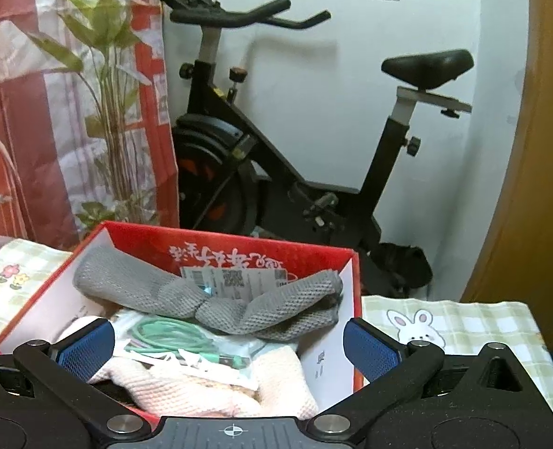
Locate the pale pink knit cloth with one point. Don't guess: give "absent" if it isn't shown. (194,389)
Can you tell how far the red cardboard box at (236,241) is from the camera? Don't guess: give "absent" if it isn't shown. Maybe 385 mm.
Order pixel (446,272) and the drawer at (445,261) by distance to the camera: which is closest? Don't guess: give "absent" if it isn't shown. absent
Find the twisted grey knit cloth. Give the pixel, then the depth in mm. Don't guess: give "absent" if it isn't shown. (208,298), 352 mm
